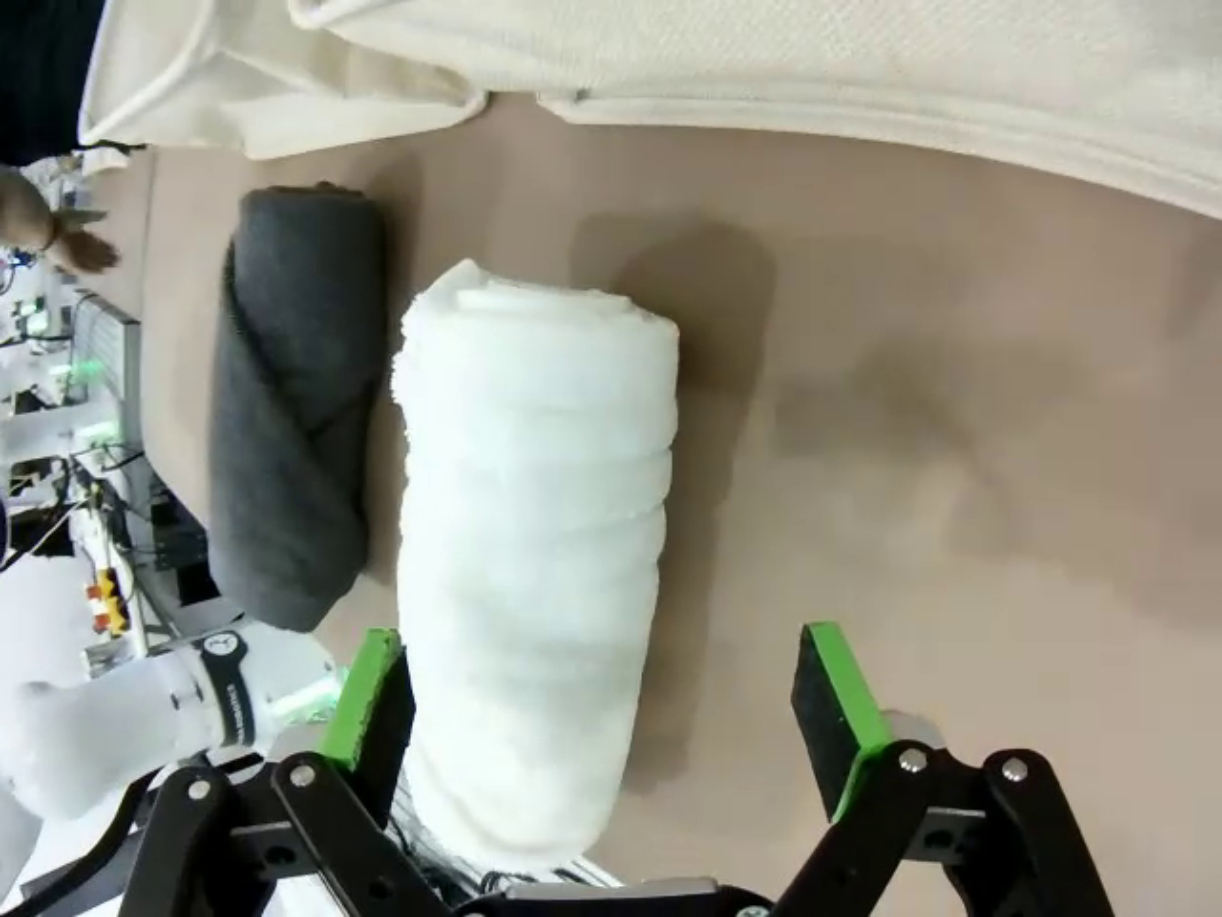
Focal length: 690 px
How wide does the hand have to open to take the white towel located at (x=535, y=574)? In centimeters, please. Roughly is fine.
8 centimeters.

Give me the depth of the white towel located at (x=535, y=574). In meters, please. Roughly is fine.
0.19 meters.

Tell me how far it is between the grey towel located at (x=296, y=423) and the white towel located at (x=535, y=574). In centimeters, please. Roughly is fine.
17 centimeters.

